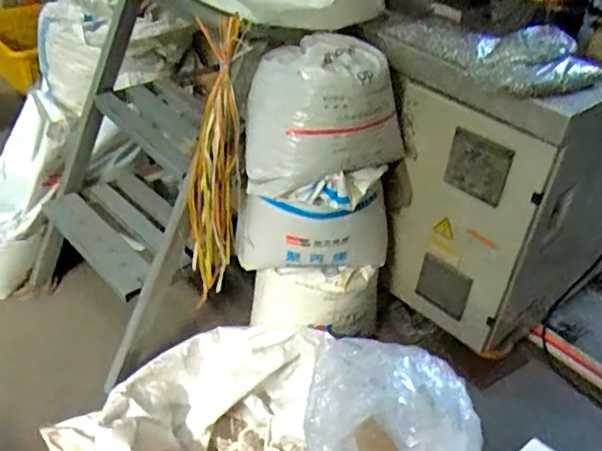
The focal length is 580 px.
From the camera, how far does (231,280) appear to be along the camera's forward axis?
146.0 centimetres

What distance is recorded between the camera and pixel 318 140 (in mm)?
1210

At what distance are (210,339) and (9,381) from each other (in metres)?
0.50

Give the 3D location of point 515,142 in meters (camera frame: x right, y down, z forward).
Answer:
(0.444, -0.171, 1.199)

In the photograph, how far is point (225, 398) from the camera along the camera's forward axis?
4.502 feet

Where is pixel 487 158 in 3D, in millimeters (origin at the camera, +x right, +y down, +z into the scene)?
(400, -142, 1241)

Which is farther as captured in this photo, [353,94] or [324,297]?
[324,297]

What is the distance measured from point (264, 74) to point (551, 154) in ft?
1.99

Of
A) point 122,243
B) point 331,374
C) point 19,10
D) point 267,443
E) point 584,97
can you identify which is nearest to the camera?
point 331,374

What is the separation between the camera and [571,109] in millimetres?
1116

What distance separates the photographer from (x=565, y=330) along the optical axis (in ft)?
5.46

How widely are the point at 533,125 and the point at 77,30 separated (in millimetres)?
1171

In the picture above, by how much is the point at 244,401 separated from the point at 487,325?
0.62m

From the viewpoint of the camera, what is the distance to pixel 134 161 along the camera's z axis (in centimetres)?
170.7

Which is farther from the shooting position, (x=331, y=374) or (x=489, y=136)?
(x=489, y=136)

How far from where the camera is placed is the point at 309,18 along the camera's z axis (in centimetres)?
126.0

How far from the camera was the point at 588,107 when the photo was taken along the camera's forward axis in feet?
3.72

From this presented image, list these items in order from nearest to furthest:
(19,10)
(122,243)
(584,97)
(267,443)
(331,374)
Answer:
(331,374) → (584,97) → (267,443) → (122,243) → (19,10)

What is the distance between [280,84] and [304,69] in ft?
0.19

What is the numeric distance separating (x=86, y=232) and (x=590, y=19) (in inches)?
54.55

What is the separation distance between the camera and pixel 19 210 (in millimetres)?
1565

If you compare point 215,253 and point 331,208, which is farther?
point 215,253

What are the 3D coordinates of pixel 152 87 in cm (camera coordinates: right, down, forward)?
(-43.0, -39.8, 167.7)
